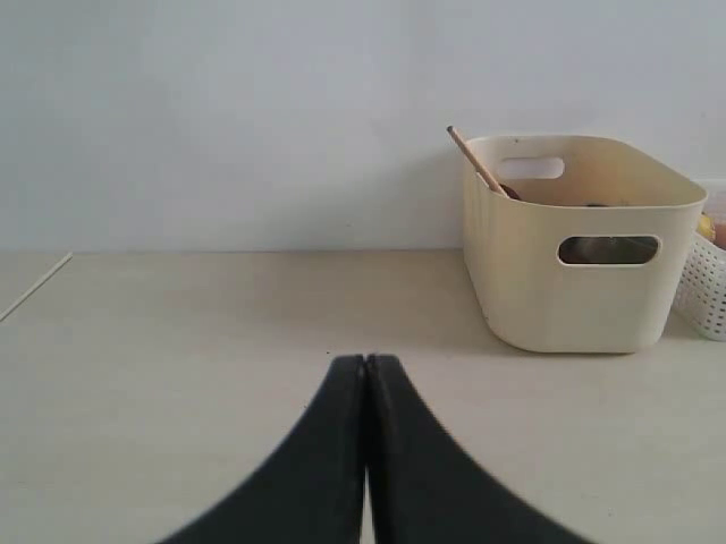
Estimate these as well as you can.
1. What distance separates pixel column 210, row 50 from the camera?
0.591 metres
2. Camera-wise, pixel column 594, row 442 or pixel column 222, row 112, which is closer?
Pixel column 594, row 442
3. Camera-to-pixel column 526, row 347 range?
0.491 metres
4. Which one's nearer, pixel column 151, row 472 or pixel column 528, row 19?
Pixel column 151, row 472
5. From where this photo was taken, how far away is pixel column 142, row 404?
0.441 metres
